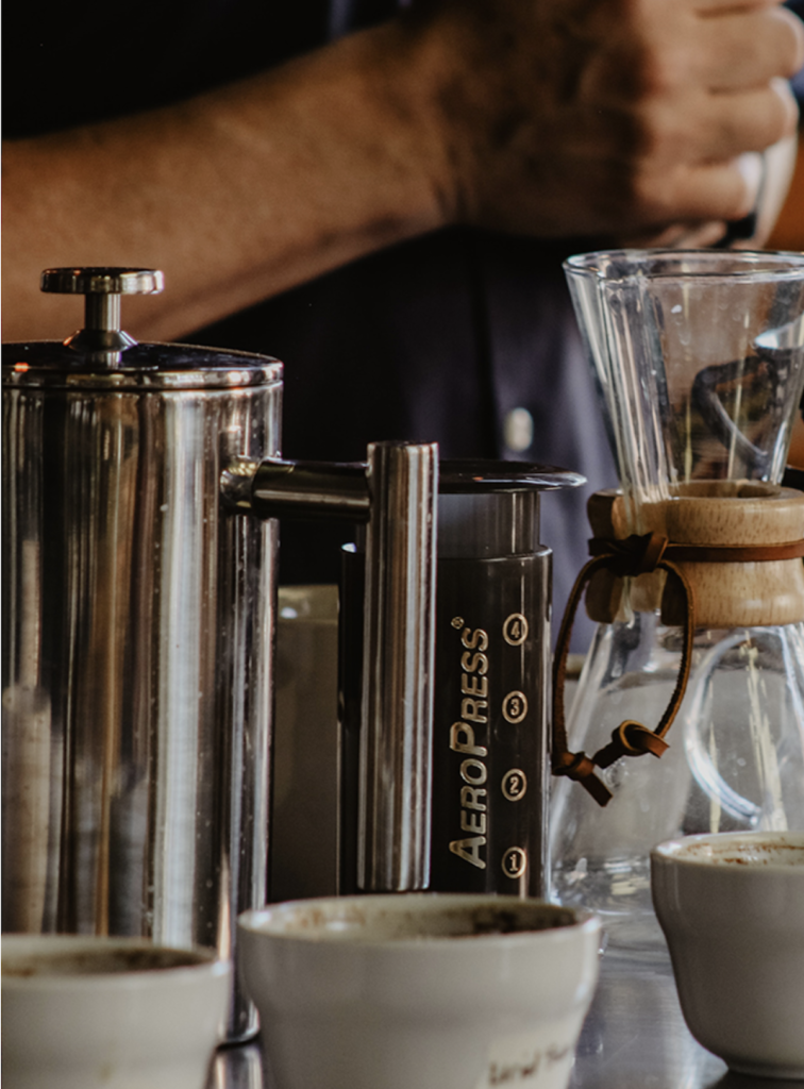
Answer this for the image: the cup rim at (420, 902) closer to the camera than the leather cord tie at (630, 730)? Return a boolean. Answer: True
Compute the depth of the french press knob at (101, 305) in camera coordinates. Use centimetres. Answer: 70.1 cm.
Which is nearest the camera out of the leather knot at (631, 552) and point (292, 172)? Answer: The leather knot at (631, 552).
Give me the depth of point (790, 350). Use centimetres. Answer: 84.3 cm.
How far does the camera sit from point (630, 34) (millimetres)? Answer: 1161 mm.
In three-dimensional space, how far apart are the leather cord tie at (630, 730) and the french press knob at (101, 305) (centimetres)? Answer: 22.6 cm.
